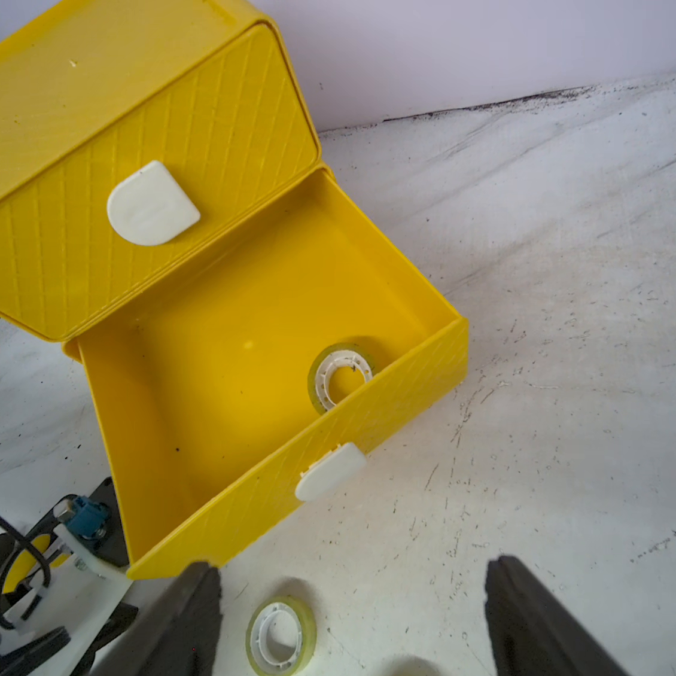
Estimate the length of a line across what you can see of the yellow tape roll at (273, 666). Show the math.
Actual span: about 4.6 cm
Edge pixels: (246, 638), (315, 638)
Span in the image = 315 - 246 = 69 px
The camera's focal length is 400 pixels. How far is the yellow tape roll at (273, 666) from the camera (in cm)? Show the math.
Distance = focal length * actual span / span in the image = 400 * 4.6 / 69 = 26.7 cm
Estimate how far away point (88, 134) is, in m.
0.173
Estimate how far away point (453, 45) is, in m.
0.402
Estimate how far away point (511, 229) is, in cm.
36.3
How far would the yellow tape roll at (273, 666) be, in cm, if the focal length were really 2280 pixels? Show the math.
Distance = focal length * actual span / span in the image = 2280 * 4.6 / 69 = 152.0 cm
